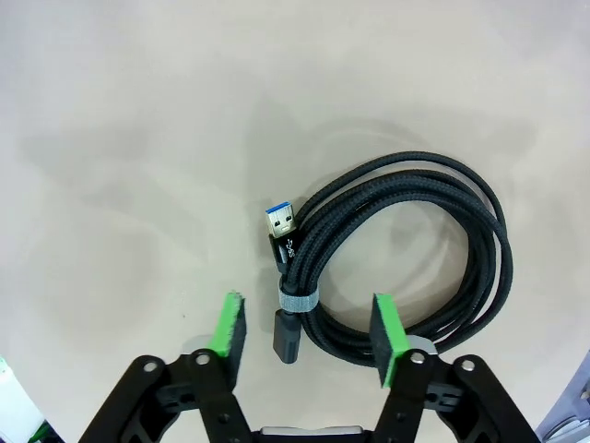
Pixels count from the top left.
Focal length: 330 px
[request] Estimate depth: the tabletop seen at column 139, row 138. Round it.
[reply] Looks like 15 centimetres.
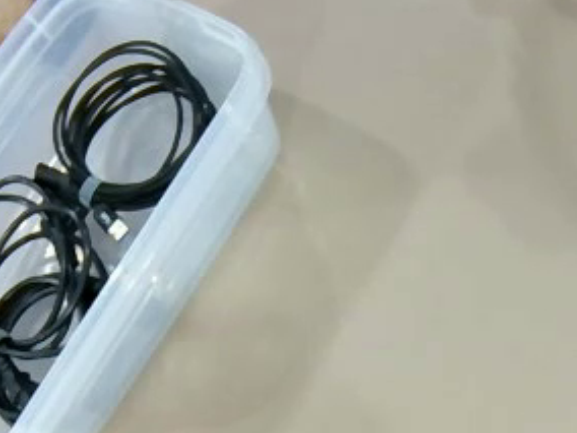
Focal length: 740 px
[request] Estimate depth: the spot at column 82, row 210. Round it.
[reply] Looks like 52 centimetres.
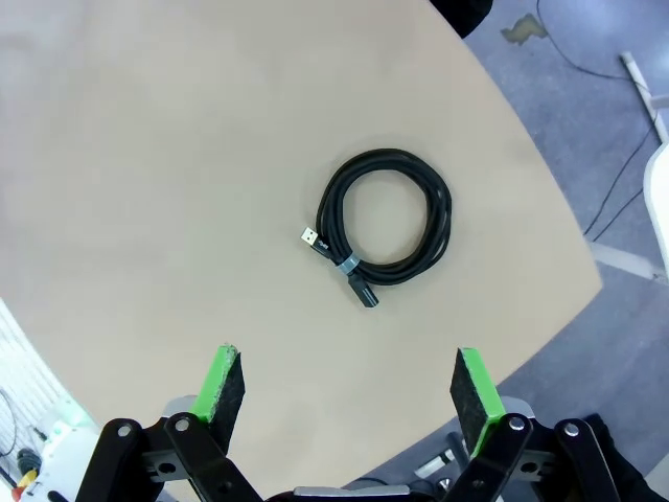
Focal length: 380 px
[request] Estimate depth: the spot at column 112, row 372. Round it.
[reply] Looks like 37 centimetres.
